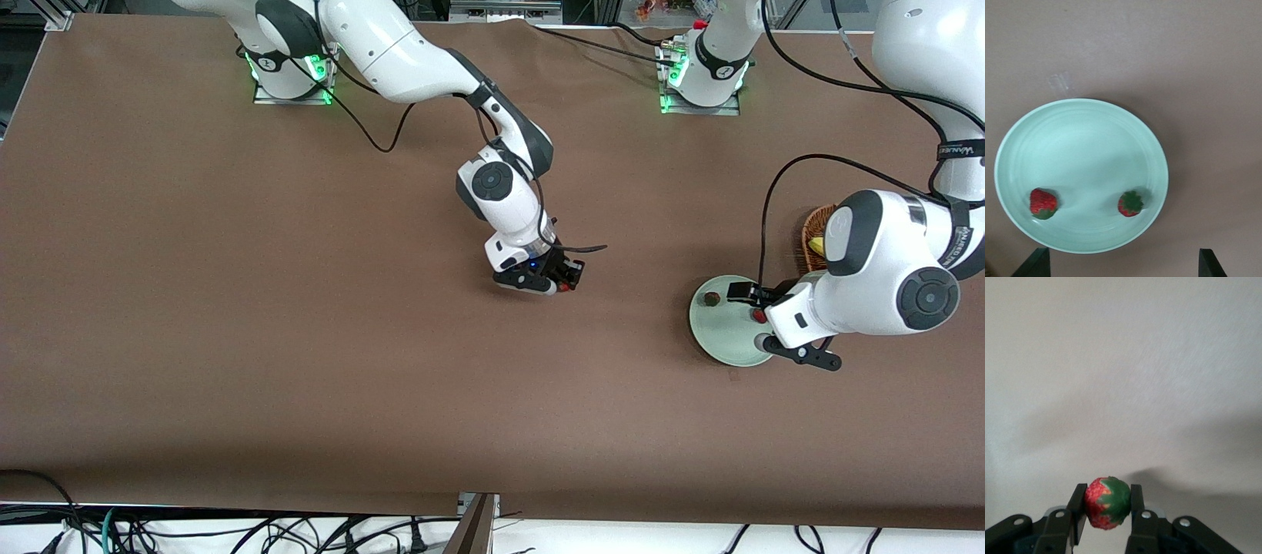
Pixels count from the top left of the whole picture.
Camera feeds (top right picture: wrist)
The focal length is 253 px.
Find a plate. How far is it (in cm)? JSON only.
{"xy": [1082, 117], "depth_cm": 28.6}
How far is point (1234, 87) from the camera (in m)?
0.30
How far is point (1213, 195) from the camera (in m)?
0.35
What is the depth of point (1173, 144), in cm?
31.7
